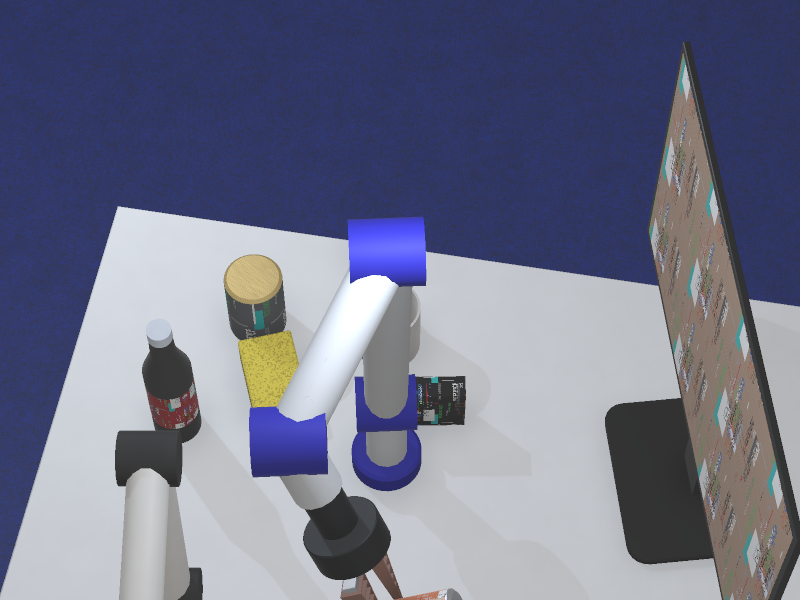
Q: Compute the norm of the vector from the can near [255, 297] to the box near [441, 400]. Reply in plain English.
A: Roughly 0.9 ft.
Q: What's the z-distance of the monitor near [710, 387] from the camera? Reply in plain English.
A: Estimated at 7.3 ft.
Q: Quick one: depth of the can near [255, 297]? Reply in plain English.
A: Close to 8.1 ft.
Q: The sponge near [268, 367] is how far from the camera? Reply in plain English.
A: About 8.2 ft from the camera.
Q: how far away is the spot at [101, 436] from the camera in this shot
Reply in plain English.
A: The camera is 8.1 ft from the spot at [101, 436].
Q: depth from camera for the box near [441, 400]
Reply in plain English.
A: Around 8.0 ft.
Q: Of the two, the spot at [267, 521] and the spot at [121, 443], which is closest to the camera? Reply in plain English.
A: The spot at [121, 443] is the nearer one.
